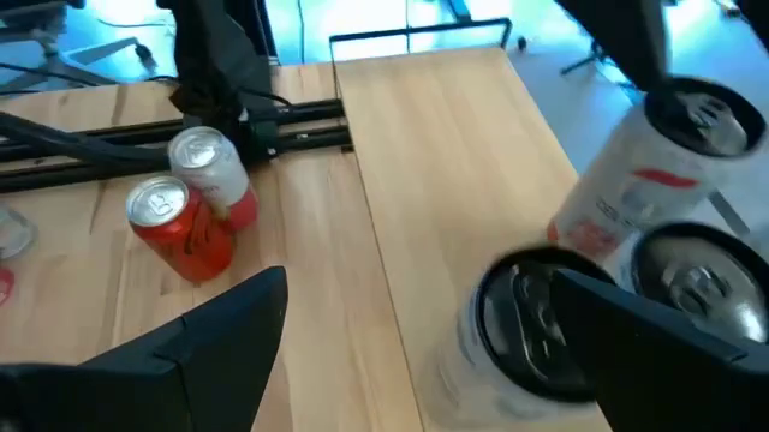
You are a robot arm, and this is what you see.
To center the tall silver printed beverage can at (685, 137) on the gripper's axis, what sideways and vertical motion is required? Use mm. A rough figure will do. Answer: To center the tall silver printed beverage can at (685, 137) on the tool axis, the gripper moves 123 millimeters to the right and 28 millimeters up.
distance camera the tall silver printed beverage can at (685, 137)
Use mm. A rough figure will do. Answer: Roughly 175 millimeters from the viewpoint.
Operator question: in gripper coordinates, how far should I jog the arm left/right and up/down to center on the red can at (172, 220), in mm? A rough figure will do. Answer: The sideways and vertical offset from the gripper's axis to the red can at (172, 220) is 209 millimeters to the left and 71 millimeters down.
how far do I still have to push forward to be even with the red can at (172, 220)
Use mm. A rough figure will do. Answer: Approximately 229 millimeters.
